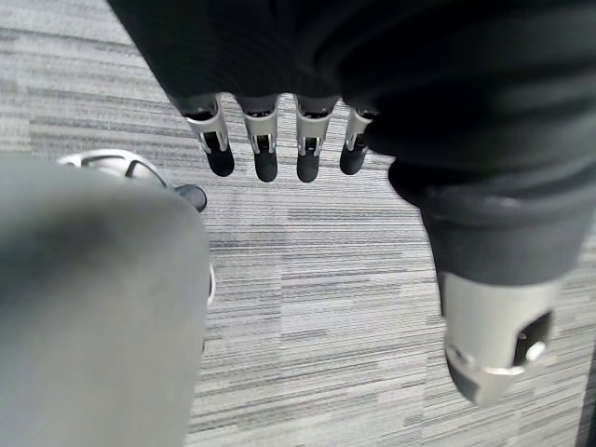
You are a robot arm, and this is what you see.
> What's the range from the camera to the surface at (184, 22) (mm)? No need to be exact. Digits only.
62
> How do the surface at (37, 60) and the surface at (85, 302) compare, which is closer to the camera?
surface at (85, 302)
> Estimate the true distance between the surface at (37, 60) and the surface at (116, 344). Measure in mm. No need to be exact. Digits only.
586
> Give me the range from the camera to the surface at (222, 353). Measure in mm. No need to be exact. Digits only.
636
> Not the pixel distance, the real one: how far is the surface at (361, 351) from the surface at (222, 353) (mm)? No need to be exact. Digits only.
350
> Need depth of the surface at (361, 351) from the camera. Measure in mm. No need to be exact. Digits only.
754
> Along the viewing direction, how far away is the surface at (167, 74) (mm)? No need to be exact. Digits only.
80
